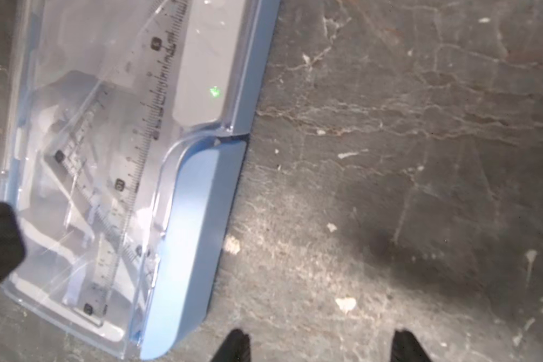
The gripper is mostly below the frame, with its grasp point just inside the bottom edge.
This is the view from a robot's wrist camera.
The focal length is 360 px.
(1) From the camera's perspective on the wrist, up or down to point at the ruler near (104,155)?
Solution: up
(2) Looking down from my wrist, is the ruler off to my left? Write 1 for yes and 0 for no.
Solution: 1
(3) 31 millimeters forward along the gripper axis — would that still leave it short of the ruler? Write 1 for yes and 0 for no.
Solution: 1
